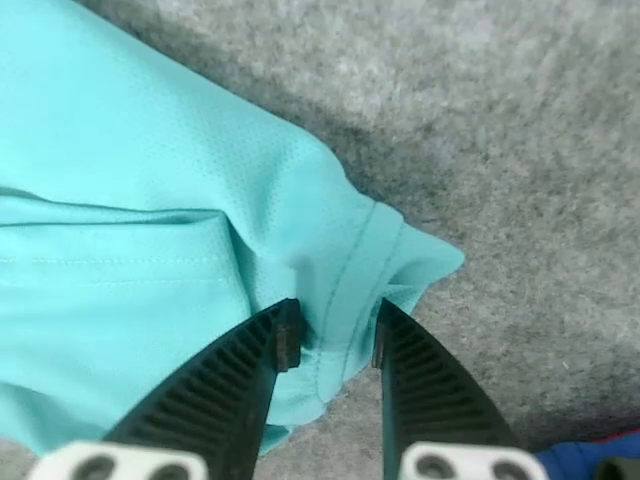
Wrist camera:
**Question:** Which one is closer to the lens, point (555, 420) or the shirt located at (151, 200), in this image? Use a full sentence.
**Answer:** Of point (555, 420) and the shirt located at (151, 200), nearest the camera position is the shirt located at (151, 200).

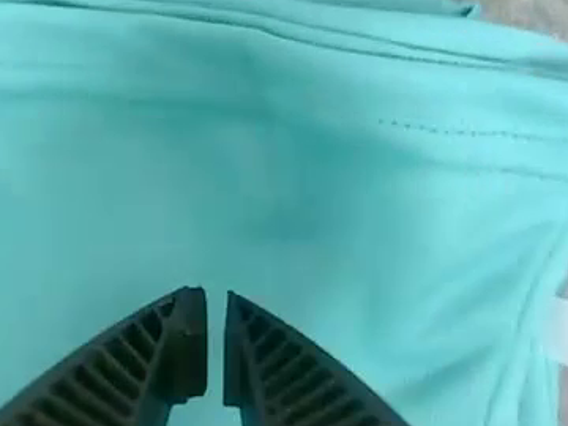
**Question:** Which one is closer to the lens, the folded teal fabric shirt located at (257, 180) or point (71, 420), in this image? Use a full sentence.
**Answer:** Of the folded teal fabric shirt located at (257, 180) and point (71, 420), nearest the camera position is point (71, 420).

